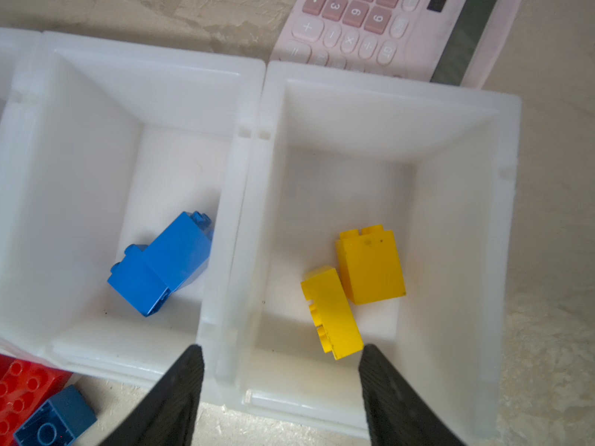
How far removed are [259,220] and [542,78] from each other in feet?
0.822

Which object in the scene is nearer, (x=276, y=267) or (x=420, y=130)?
(x=420, y=130)

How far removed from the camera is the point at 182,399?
0.075 metres

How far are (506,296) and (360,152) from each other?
0.471 ft

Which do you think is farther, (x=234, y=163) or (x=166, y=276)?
(x=166, y=276)

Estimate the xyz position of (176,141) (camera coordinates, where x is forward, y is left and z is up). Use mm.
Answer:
(196, 98, 62)

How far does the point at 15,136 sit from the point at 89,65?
0.051m

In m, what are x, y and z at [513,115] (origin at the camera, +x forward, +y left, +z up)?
(0.122, -0.099, 0.047)

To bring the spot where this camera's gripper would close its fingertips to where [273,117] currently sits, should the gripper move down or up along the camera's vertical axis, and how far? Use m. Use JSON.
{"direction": "up", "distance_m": 0.097}

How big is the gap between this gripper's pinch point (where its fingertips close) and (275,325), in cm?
9.3

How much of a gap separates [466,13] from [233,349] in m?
0.244

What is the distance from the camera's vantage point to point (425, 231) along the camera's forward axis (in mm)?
171

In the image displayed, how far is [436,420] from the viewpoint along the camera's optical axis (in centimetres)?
6.5

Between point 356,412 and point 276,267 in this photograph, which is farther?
point 276,267

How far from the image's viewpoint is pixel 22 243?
12.0 cm

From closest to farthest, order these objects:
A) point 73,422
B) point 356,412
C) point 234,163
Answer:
point 234,163
point 356,412
point 73,422

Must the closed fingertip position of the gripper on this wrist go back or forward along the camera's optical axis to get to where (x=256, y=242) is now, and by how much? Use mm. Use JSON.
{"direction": "forward", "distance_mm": 20}

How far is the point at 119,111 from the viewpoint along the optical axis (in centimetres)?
16.9

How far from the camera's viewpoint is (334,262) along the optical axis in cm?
19.0

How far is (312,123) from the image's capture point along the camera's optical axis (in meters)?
0.154

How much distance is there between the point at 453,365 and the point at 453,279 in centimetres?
3.8

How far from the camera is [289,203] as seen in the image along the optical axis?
192 millimetres

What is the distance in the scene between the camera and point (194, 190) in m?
0.194

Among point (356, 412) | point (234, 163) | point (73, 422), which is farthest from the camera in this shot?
point (73, 422)

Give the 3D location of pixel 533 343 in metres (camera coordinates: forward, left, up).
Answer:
(0.190, -0.167, -0.080)

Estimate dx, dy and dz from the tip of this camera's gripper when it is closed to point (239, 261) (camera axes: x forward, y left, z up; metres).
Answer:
(0.019, 0.020, 0.033)

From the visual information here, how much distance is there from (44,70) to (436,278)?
0.237 m
